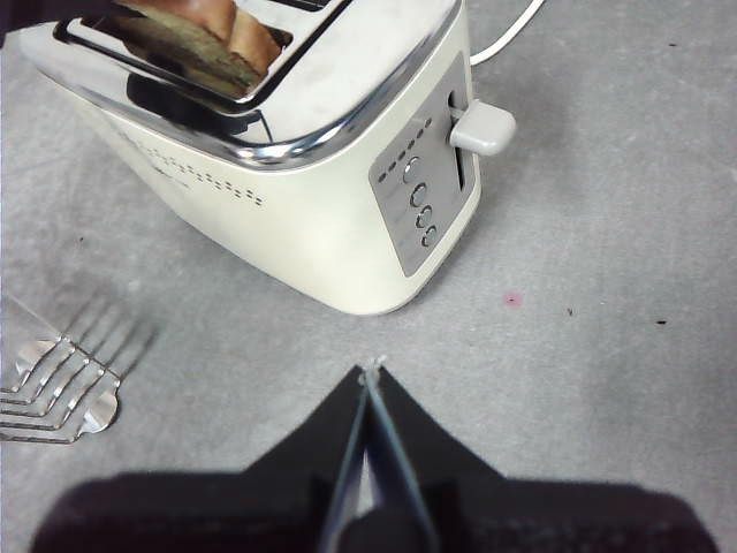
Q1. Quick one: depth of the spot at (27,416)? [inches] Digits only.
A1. 15.7

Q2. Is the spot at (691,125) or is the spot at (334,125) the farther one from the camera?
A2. spot at (691,125)

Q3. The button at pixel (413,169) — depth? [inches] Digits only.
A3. 10.5

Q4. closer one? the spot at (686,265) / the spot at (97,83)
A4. spot at (97,83)

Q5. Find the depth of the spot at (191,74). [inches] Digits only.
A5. 9.6

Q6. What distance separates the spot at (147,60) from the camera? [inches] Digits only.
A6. 10.0

